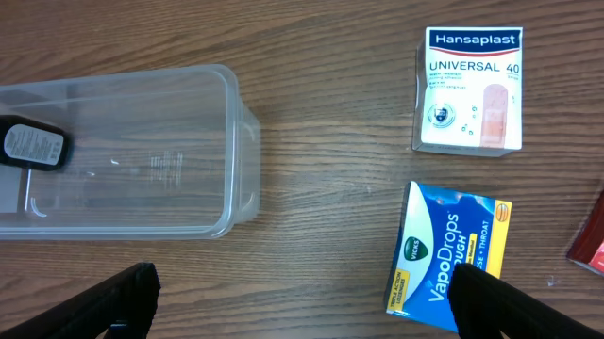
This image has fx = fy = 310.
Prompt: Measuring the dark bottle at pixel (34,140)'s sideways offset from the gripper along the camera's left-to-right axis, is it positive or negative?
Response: negative

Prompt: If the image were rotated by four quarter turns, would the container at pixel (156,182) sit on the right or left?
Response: left

